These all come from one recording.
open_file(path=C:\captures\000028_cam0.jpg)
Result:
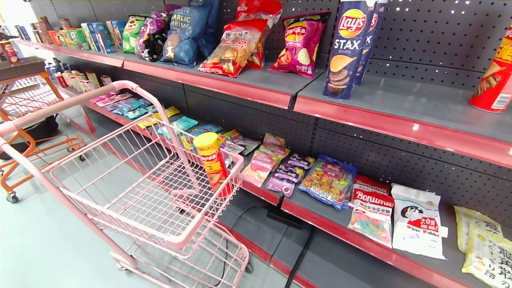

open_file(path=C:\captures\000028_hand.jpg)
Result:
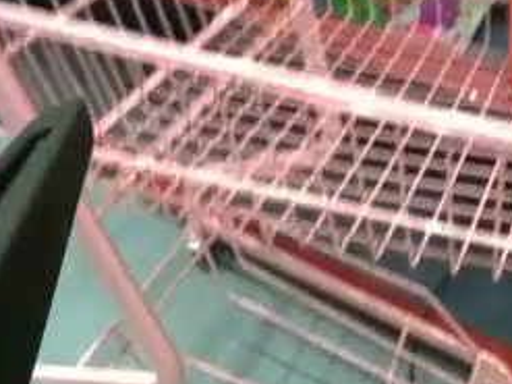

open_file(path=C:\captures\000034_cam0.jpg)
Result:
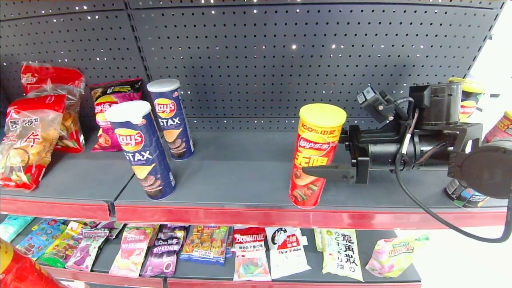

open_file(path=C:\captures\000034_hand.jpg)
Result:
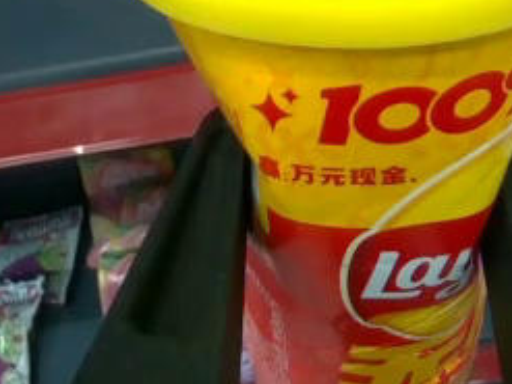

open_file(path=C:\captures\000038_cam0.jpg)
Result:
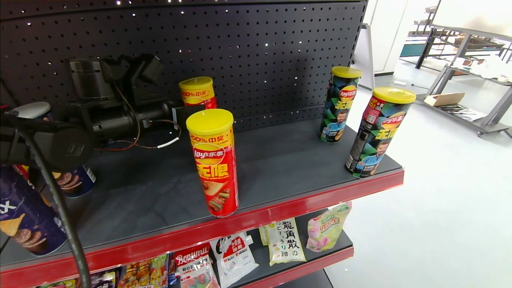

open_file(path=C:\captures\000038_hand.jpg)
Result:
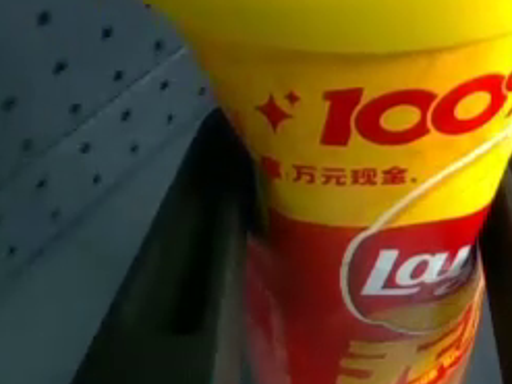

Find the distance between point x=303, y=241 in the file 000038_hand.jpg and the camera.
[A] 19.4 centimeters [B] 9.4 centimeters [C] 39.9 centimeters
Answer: B
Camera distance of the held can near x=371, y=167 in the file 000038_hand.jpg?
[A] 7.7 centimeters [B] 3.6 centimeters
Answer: A
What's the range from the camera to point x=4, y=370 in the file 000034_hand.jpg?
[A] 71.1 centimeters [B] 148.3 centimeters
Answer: A
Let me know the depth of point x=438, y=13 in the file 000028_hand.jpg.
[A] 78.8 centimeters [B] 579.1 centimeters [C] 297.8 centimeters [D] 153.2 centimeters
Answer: A
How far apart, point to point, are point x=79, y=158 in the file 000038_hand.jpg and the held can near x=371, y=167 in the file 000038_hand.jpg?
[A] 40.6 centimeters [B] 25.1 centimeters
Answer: B
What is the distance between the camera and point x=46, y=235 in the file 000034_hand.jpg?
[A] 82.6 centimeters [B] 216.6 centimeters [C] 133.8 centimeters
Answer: A
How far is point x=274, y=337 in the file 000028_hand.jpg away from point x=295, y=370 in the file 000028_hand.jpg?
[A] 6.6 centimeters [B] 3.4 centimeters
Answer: A
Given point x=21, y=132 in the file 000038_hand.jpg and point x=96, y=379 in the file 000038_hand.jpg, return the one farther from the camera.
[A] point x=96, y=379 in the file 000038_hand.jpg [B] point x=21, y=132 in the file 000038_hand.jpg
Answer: B
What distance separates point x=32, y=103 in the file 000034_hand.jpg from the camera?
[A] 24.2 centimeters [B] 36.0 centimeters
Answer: B
